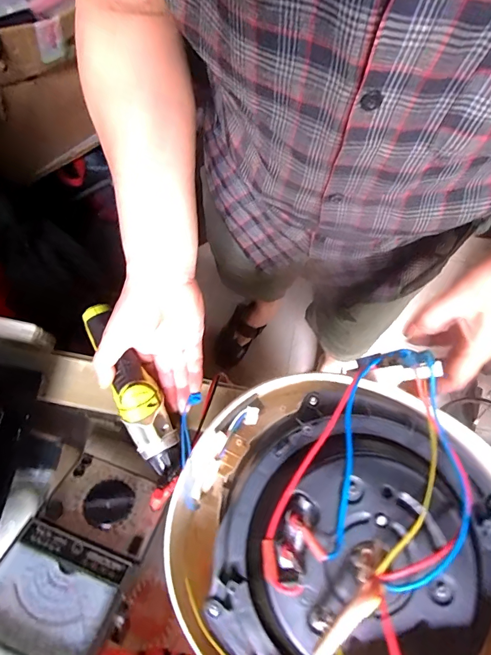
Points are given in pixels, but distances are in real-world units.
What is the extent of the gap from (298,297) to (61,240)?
31.18 inches

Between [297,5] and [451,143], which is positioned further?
[451,143]

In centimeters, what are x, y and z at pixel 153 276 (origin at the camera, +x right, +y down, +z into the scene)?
(-8.7, -4.8, 36.5)

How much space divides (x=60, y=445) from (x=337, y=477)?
45.6cm

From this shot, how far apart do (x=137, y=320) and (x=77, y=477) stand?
17.6cm

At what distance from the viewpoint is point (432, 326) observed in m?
0.369

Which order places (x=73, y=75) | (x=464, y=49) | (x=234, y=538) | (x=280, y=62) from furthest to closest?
(x=73, y=75) → (x=234, y=538) → (x=280, y=62) → (x=464, y=49)

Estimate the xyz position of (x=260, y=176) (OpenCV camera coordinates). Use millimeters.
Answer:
(14, -142, 364)

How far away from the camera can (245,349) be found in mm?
1334

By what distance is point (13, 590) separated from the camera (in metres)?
0.320

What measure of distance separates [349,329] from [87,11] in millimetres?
586

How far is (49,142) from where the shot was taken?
0.825 meters

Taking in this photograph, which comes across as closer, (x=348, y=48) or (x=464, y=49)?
(x=464, y=49)

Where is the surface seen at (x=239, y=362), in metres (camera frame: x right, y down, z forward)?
(-0.020, 0.118, 1.323)

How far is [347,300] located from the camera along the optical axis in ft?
1.934

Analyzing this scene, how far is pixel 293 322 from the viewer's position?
1346 millimetres

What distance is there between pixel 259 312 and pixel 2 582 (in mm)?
1089

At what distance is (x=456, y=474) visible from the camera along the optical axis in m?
0.265

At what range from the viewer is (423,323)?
1.227 feet

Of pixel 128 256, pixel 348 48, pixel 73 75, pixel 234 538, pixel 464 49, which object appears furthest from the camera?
pixel 73 75

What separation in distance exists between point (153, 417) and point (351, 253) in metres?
0.284

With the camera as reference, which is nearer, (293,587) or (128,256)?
(293,587)

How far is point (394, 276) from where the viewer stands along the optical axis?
499 mm
